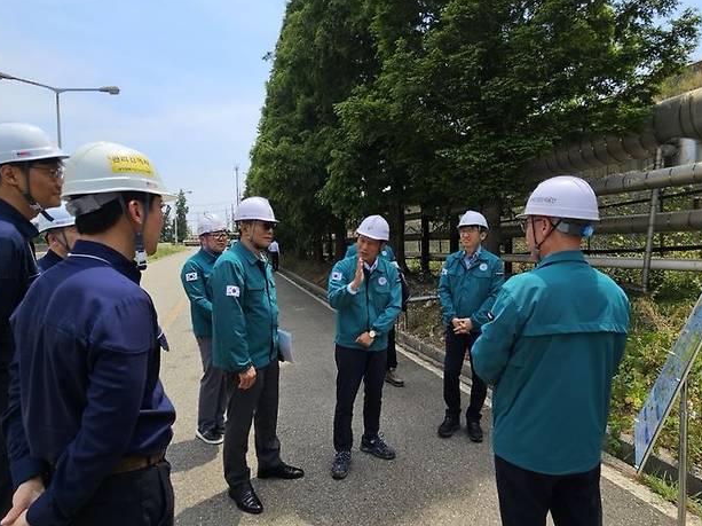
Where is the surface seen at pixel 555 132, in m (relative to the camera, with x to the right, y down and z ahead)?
(3.19, -2.03, 7.46)

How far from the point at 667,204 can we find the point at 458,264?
666 centimetres

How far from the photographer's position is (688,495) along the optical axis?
349 cm

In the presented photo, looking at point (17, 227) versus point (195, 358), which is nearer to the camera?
point (17, 227)

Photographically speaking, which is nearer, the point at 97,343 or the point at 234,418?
the point at 97,343

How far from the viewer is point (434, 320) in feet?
28.7

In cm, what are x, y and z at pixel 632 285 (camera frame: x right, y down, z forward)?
(483, 39, 822)

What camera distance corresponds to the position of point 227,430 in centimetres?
352

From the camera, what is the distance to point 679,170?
6.66 metres

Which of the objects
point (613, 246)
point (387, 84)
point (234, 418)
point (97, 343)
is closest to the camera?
point (97, 343)

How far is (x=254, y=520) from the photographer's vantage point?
3.36 m

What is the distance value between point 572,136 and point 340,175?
4596 mm

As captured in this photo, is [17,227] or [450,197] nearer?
[17,227]

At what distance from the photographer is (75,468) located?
1.45 meters

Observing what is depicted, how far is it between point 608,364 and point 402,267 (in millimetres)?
10530

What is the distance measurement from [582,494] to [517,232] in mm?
9219

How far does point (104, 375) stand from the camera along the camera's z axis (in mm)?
1466

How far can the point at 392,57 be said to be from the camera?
821cm

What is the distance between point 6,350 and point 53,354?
1.25 metres

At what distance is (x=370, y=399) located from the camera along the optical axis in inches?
164

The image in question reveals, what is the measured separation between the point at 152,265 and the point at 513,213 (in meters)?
29.2

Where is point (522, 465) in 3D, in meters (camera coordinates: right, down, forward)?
(0.76, 0.89, 2.14)

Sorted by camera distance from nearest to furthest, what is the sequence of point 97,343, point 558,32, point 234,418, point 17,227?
point 97,343 < point 17,227 < point 234,418 < point 558,32
